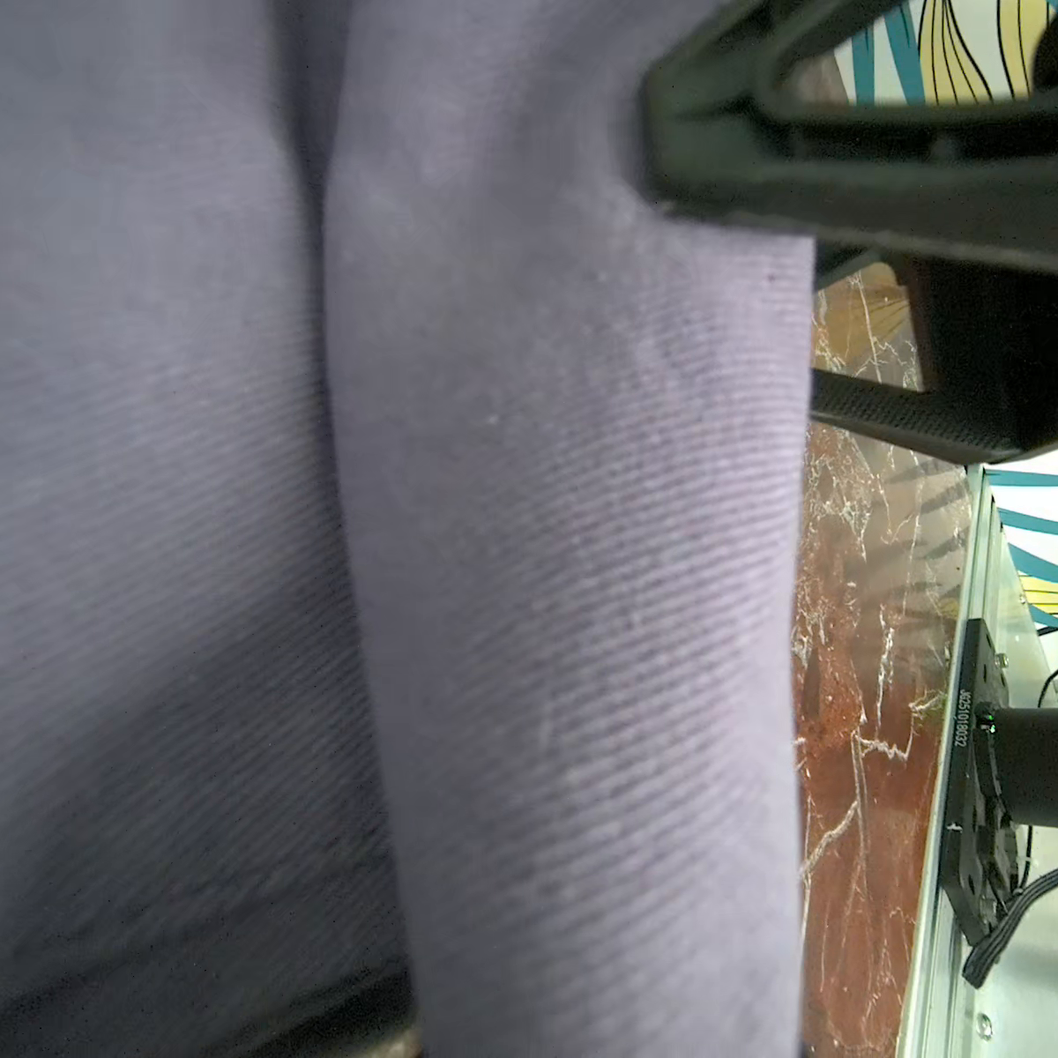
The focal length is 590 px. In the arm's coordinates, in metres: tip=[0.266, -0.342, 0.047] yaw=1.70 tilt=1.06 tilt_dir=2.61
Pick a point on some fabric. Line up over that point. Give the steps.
Fabric: pixel (10, 207)
Spot straight below the gripper: (604, 859)
Gap right in the picture ≈ -0.083 m
Gap up in the picture ≈ 0.069 m
Picture right, in the arm's axes = (cos(yaw), sin(yaw)) = (cos(1.70), sin(1.70)) = (-0.129, 0.992)
Picture up, in the arm's axes = (-sin(yaw), cos(yaw)) = (-0.992, -0.129)
Move = gap right × picture right + gap up × picture up = -0.083 × (-0.129, 0.992) + 0.069 × (-0.992, -0.129) = (-0.058, -0.091) m
Target = tip + move = (0.266, -0.342) + (-0.058, -0.091) = (0.208, -0.433) m
Distance to move = √((-0.058)² + (-0.091)²) = 0.108 m
Lined up before the move (within 0.02 m)? 0.108 ≥ 0.02, so no
